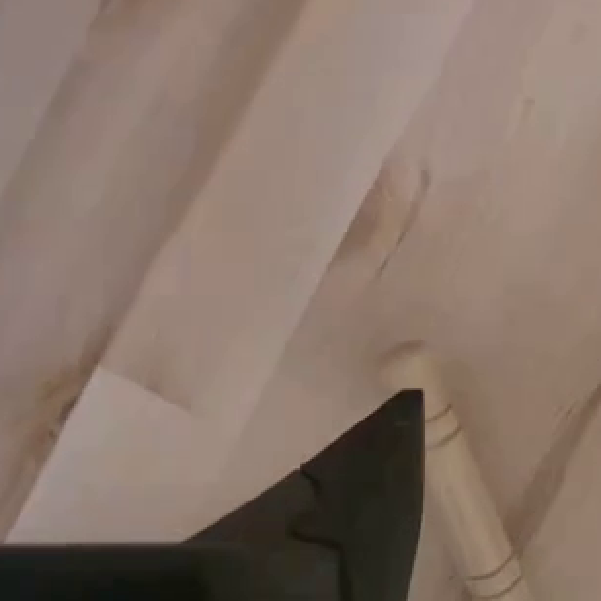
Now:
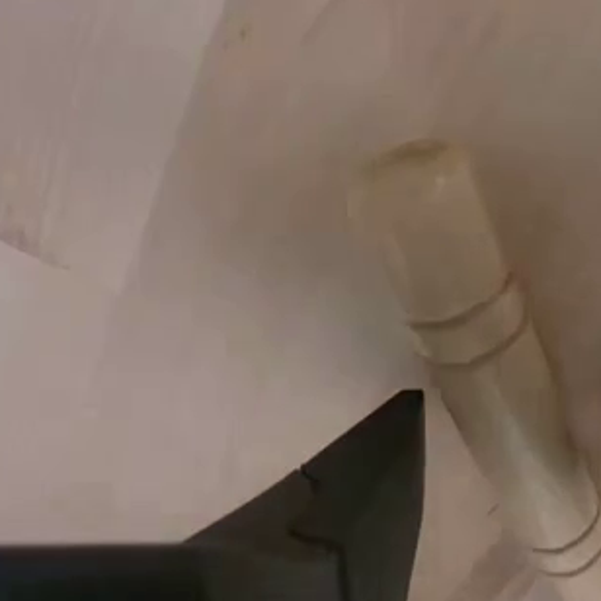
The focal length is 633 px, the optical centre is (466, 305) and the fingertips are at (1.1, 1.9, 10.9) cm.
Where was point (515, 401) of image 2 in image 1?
[464, 477]
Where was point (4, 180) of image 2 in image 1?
[189, 370]
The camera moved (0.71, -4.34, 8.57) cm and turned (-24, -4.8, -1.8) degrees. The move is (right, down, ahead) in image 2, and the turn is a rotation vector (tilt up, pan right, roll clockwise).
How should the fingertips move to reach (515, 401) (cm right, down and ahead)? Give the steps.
Same point in image 1: (464, 477)
Lens distortion: small
Without the rotation = (464, 477) rotated by (24, 4.8, 1.8) degrees = (516, 208)
Disparity in y = 208 - 401 = -193 px
Pixels from centre = 208 - 305 = -97 px
Depth = (focal length · move down - pixels from centre · move ahead) / disparity = (633 · (-4.34) - (-97) · 8.57) / (-193) = (-2747.22 - (-831.29)) / (-193) = -1915.93 / (-193) = 9.9 cm
Right of the camera = (x - centre x) · depth / focal length = (515 - 466) · 9.9 / 633 = 0.8 cm
Down from the camera = (y - centre y) · depth / focal length = (401 - 305) · 9.9 / 633 = 1.5 cm
Offset = (right, down, depth) - fingertips = (0.8, 1.5, 9.9) - (1.1, 1.9, 10.9) = (-0.3, -0.4, -1.0) cm
Between the fingers? yes
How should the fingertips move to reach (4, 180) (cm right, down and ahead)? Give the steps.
Same point in image 1: (189, 370)
Lens distortion: small
Without the rotation = (189, 370) rotated by (24, 4.8, 1.8) degrees = (241, 92)
Disparity in x = 241 - 4 = 237 px
Pixels from centre = 241 - 466 = -225 px
Depth = (focal length · move right - pixels from centre · move ahead) / disparity = (633 · 0.71 - (-225) · 8.57) / 237 = (449.43 - (-1928.25)) / 237 = 2377.68 / 237 = 10.0 cm
Right of the camera = (x - centre x) · depth / focal length = (4 - 466) · 10.0 / 633 = -7.3 cm
Down from the camera = (y - centre y) · depth / focal length = (180 - 305) · 10.0 / 633 = -2.0 cm
Offset = (right, down, depth) - fingertips = (-7.3, -2.0, 10.0) - (1.1, 1.9, 10.9) = (-8.4, -3.9, -0.9) cm
Between the fingers? no
